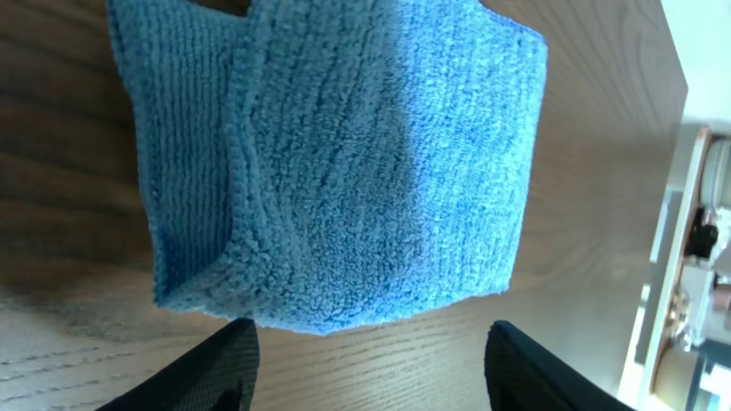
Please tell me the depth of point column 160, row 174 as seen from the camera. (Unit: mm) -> 88
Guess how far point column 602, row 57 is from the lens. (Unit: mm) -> 339
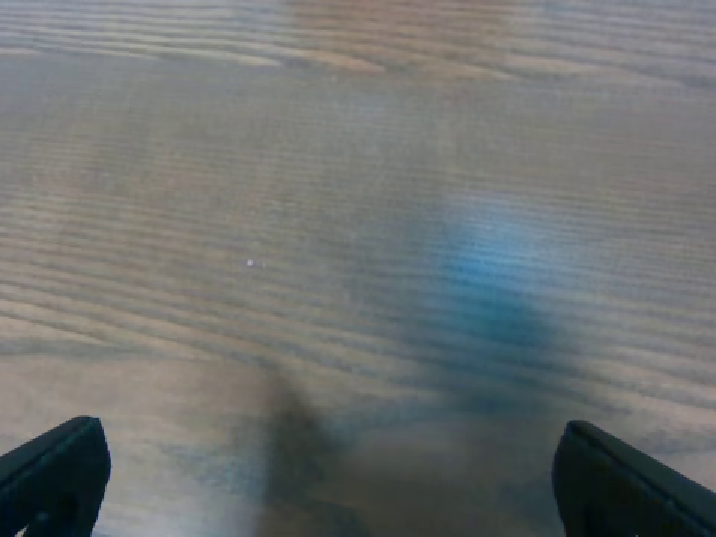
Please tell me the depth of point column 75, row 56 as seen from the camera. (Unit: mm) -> 293
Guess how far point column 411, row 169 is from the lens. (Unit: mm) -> 242
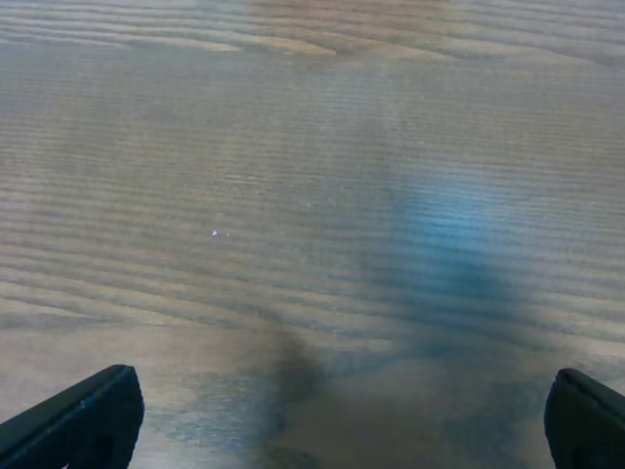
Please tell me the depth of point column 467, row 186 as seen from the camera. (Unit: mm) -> 221
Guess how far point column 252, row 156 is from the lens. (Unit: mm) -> 242
